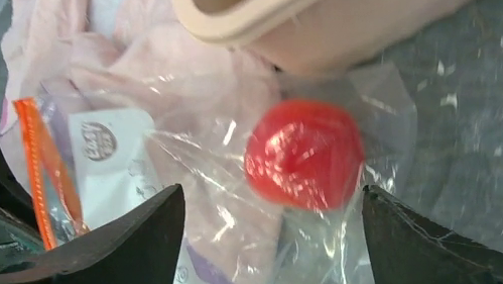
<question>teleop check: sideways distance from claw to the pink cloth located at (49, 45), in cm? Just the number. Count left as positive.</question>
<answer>+25.4</answer>
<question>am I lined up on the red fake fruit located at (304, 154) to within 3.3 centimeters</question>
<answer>no</answer>
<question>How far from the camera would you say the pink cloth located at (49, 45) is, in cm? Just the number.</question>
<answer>44.1</answer>
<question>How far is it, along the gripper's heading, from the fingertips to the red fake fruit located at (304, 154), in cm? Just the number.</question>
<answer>5.9</answer>
